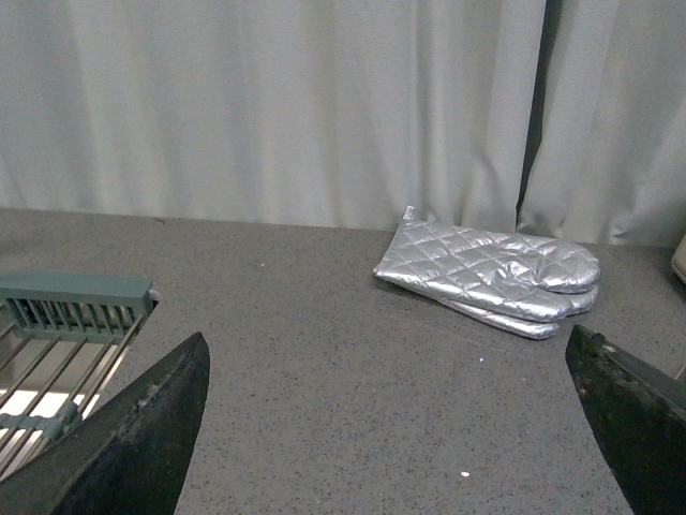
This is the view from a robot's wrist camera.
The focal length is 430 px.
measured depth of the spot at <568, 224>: 64.1 cm
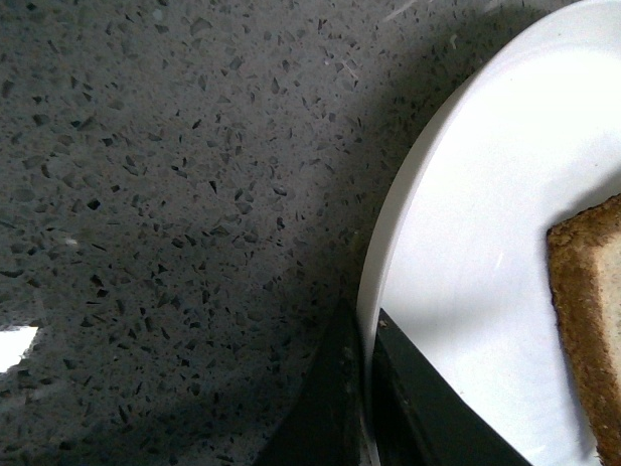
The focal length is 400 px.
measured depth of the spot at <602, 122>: 14.1 cm
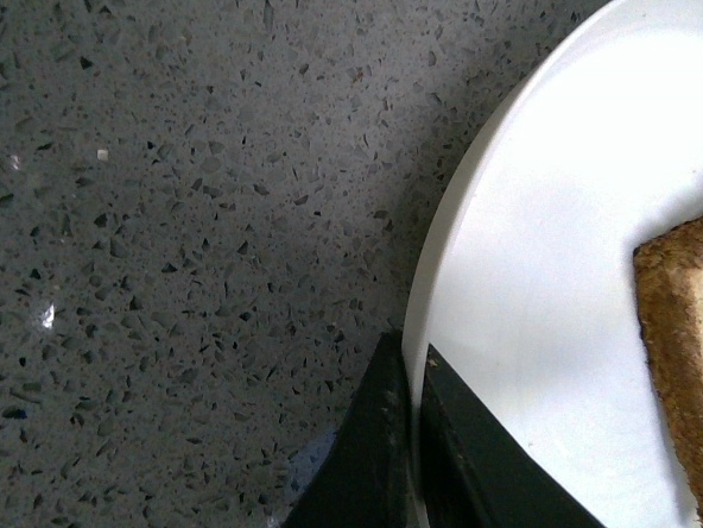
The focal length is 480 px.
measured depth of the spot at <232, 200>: 8.6 cm
